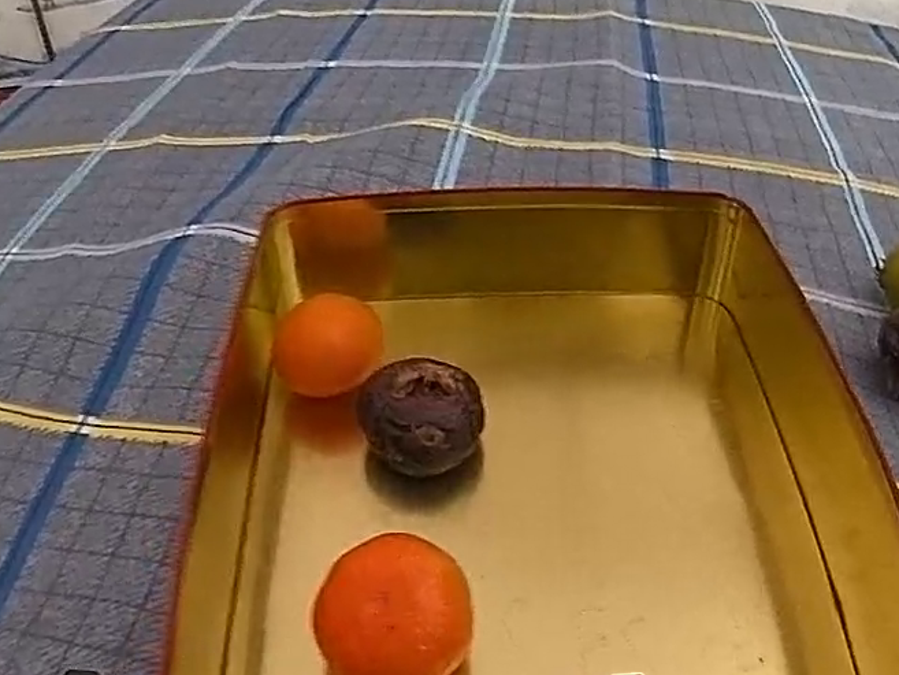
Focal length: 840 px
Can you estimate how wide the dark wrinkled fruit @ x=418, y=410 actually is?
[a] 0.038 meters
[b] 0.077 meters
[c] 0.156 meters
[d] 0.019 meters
[a] 0.038 meters
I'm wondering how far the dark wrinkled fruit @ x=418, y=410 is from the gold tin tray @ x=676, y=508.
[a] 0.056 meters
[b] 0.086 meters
[b] 0.086 meters
